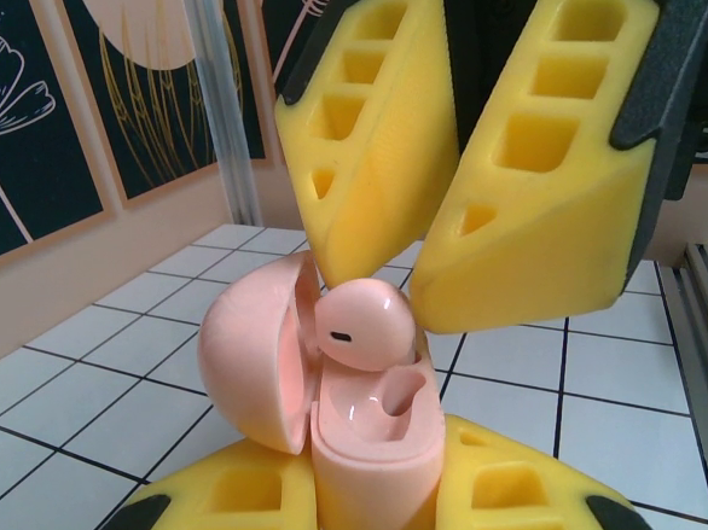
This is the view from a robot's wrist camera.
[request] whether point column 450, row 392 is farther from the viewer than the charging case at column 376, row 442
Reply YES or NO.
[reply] YES
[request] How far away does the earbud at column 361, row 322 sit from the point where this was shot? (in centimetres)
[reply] 7.4 cm
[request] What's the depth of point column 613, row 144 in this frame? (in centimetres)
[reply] 6.5 cm
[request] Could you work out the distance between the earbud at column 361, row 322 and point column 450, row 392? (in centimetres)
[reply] 38.5 cm
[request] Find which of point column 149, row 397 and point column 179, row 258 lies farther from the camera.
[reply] point column 179, row 258
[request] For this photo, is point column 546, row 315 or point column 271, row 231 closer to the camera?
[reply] point column 546, row 315
